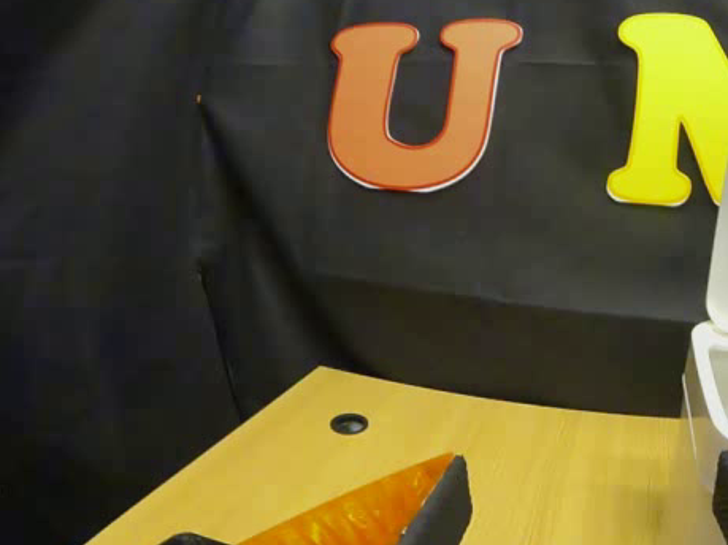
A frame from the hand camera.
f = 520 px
I'd like the distance from the camera to the desktop at pixel column 479, row 468.
1) 52 centimetres
2) 74 centimetres
1
I'd like the distance from the camera to the surface at column 270, row 67.
1) 122 centimetres
2) 76 centimetres
2
I'd like the distance from the camera to the surface at column 268, row 463.
1) 55 centimetres
2) 18 centimetres
3) 11 centimetres
4) 32 centimetres
1
I'd like the distance from the camera to the surface at column 636, row 365.
1) 10 centimetres
2) 58 centimetres
3) 18 centimetres
4) 33 centimetres
2
I'd like the distance from the camera to the surface at column 487, row 200.
1) 64 centimetres
2) 126 centimetres
3) 176 centimetres
4) 89 centimetres
1
I'd like the distance from the camera to the surface at column 673, row 103.
1) 94 centimetres
2) 50 centimetres
2
From where this photo was taken, how far away is the surface at column 524, row 474?
1) 77 centimetres
2) 50 centimetres
2
Work out how far the desktop at pixel column 479, row 468 is from the surface at column 270, row 67.
1) 693 centimetres
2) 324 centimetres
3) 71 centimetres
4) 152 centimetres
3
